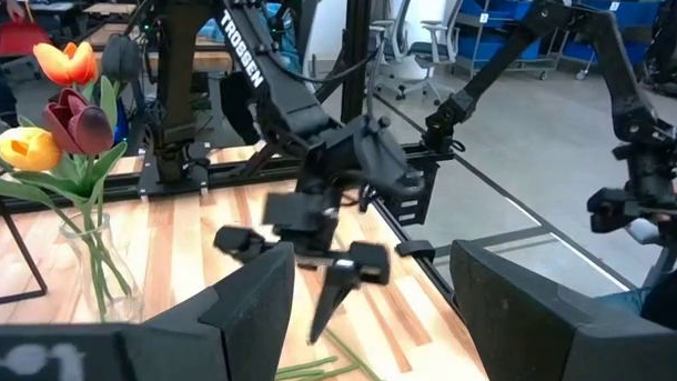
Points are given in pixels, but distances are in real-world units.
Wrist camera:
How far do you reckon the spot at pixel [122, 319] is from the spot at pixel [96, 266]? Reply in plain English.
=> The direct distance between the spot at pixel [122, 319] and the spot at pixel [96, 266] works out to 84 mm.
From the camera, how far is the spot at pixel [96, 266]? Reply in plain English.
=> The distance between the camera and the spot at pixel [96, 266] comes out to 407 mm.
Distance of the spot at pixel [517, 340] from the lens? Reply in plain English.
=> Judging by eye, the spot at pixel [517, 340] is 72 mm from the camera.
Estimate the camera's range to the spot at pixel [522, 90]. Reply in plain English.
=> Seen from the camera, the spot at pixel [522, 90] lies at a depth of 4786 mm.
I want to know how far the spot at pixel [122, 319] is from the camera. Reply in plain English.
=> The range from the camera to the spot at pixel [122, 319] is 445 mm.
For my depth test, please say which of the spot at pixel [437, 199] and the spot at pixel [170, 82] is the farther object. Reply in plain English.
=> Depth comparison of the spot at pixel [437, 199] and the spot at pixel [170, 82]: the farther is the spot at pixel [437, 199].
